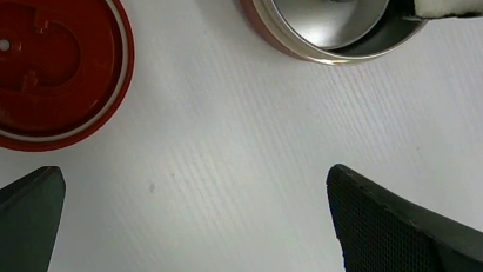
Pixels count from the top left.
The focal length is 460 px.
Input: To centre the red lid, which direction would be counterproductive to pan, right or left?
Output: right
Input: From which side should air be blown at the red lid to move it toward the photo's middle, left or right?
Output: left
